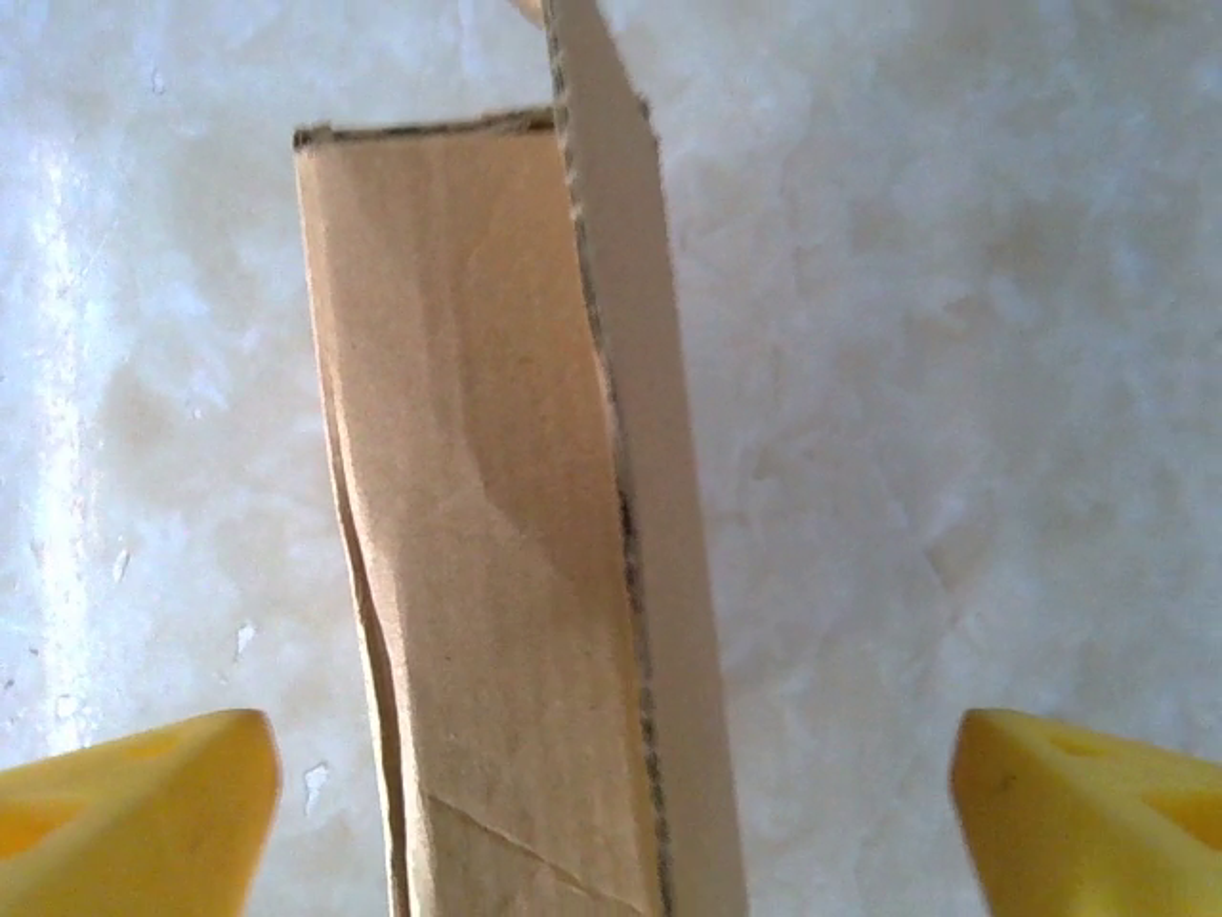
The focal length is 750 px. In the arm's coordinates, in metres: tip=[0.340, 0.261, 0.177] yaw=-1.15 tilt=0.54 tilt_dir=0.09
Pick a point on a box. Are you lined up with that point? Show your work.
Box: at (493, 291)
Spot straight below the gripper: (601, 728)
Offset right in the picture ≈ -0.015 m
Offset up in the picture ≈ 0.059 m
Picture right, in the arm's axes = (cos(yaw), sin(yaw)) = (cos(-1.15), sin(-1.15)) = (0.408, -0.913)
Picture up, in the arm's axes = (-sin(yaw), cos(yaw)) = (0.913, 0.408)
Move = offset right · picture right + offset up · picture up = -0.015 · (0.408, -0.913) + 0.059 · (0.913, 0.408) = (0.048, 0.038) m
Goal = tip + move = (0.340, 0.261) + (0.048, 0.038) = (0.388, 0.299) m
Length of the move = √(0.048² + 0.038²) = 0.061 m
Lined up (within 0.02 m)? 0.061 ≥ 0.02, so no
